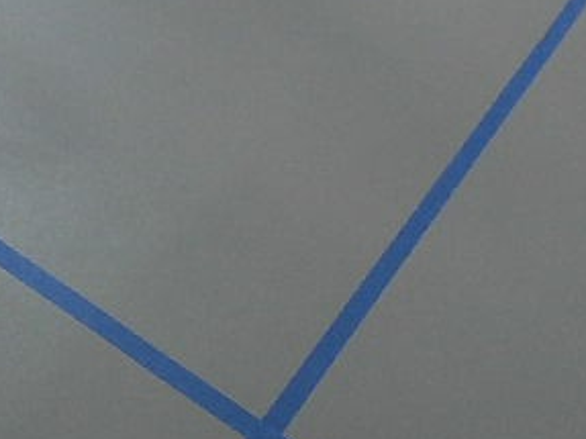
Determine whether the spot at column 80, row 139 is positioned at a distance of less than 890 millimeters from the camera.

Yes.

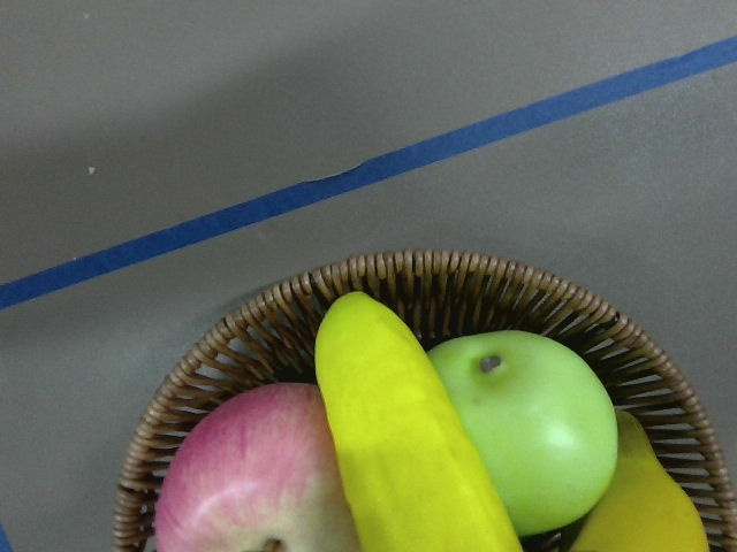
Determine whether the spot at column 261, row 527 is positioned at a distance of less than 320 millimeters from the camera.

Yes.

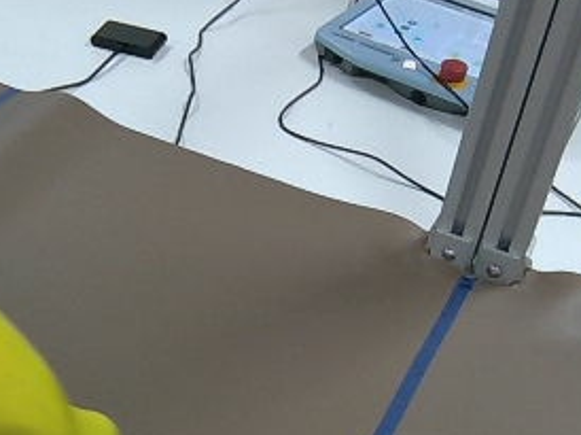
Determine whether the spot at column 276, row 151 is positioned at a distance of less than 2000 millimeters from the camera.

Yes.

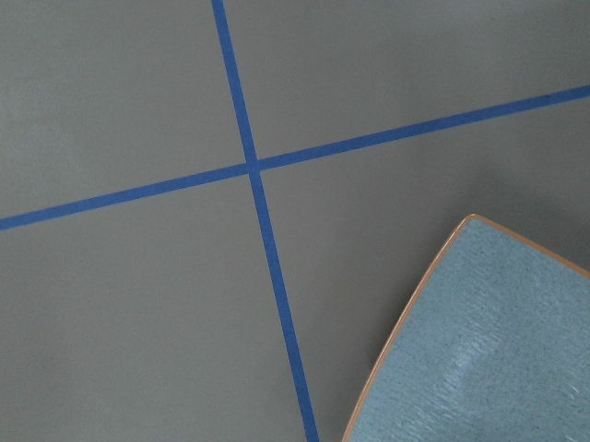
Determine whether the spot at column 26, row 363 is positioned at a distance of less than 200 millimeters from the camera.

No.

